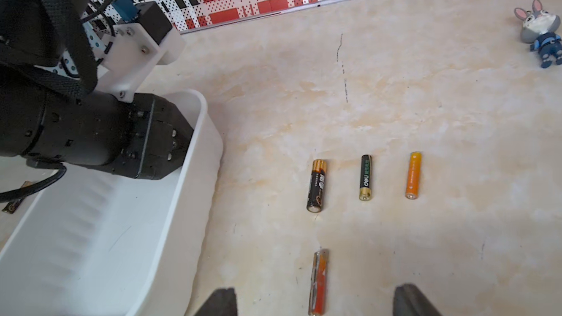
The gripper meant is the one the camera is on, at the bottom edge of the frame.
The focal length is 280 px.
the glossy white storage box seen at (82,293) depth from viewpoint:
10.9 inches
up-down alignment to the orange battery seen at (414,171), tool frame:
down: 1.8 inches
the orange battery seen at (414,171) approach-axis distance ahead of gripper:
6.4 inches
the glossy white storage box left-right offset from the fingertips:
left: 8.9 inches
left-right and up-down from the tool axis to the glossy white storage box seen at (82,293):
left: 8.9 inches, then down: 6.0 inches
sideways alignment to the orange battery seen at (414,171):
right: 3.7 inches
